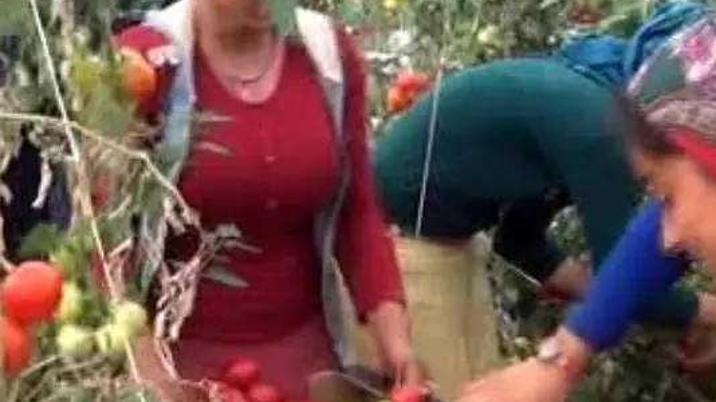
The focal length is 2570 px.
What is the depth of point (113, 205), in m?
3.153
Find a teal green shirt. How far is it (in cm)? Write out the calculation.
Position in the image: (518, 168)
Edges: (394, 119), (695, 296)
Span in the image = √((695 − 394)² + (296 − 119)²) = 349 px
Physical span ≈ 53.8 cm
Distance from the camera = focal length × physical span ÷ span in the image = 2570 × 53.8 ÷ 349 = 396.2 cm
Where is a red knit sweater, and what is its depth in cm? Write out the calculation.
Position in the image: (278, 197)
Edges: (197, 52), (303, 326)
Span in the image = √((303 − 197)² + (326 − 52)²) = 294 px
Physical span ≈ 44.2 cm
Distance from the camera = focal length × physical span ÷ span in the image = 2570 × 44.2 ÷ 294 = 386.4 cm
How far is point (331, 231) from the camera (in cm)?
394.9
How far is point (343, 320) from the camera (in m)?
3.971
